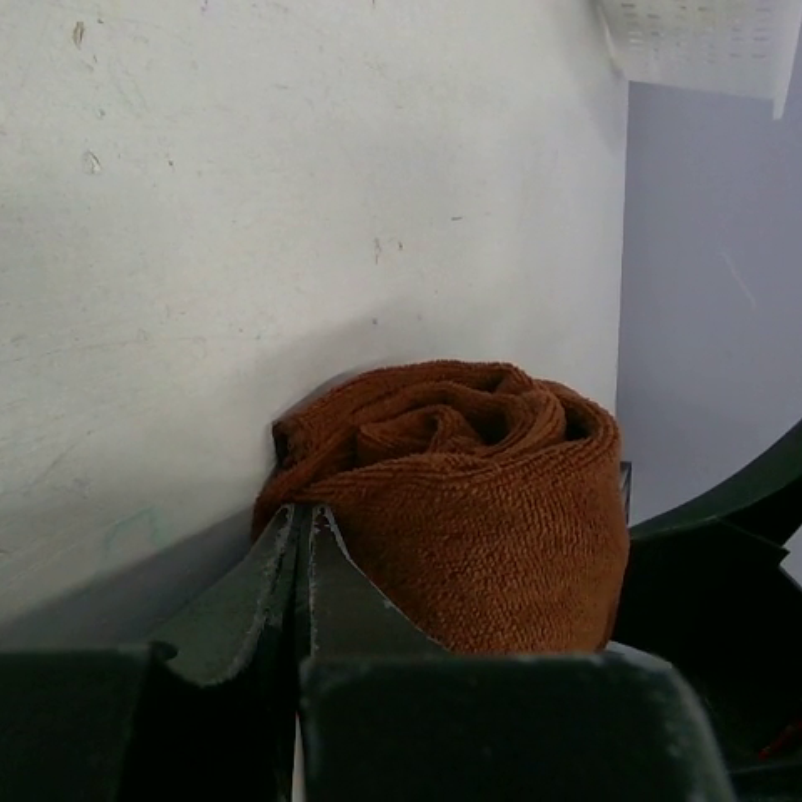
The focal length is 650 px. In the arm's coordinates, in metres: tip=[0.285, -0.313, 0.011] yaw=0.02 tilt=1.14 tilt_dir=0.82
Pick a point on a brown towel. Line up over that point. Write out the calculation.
Brown towel: at (466, 477)
Spot straight below the gripper: (305, 513)
Gap right in the picture ~ 0.004 m
Gap up in the picture ~ 0.012 m
Picture right, in the arm's axes = (cos(yaw), sin(yaw)) = (cos(0.02), sin(0.02)) = (1.000, 0.020)
Picture up, in the arm's axes = (-sin(yaw), cos(yaw)) = (-0.020, 1.000)
Move = gap right * picture right + gap up * picture up = 0.004 * (1.000, 0.020) + 0.012 * (-0.020, 1.000) = (0.004, 0.012) m
Target = tip + move = (0.285, -0.313) + (0.004, 0.012) = (0.289, -0.301) m
Distance to move = sqrt(0.004**2 + 0.012**2) = 0.013 m
Already lined up (within 0.02 m)? 0.013 < 0.02, so yes
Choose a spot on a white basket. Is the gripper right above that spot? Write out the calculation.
White basket: at (719, 45)
Spot straight below the gripper: (305, 513)
Gap right in the picture ~ 0.340 m
Gap up in the picture ~ 0.206 m
Picture right, in the arm's axes = (cos(yaw), sin(yaw)) = (cos(0.02), sin(0.02)) = (1.000, 0.020)
Picture up, in the arm's axes = (-sin(yaw), cos(yaw)) = (-0.020, 1.000)
Move = gap right * picture right + gap up * picture up = 0.340 * (1.000, 0.020) + 0.206 * (-0.020, 1.000) = (0.336, 0.213) m
Target = tip + move = (0.285, -0.313) + (0.336, 0.213) = (0.621, -0.100) m
Distance to move = sqrt(0.336**2 + 0.213**2) = 0.398 m
Lined up (within 0.02 m)? 0.398 >= 0.02, so no
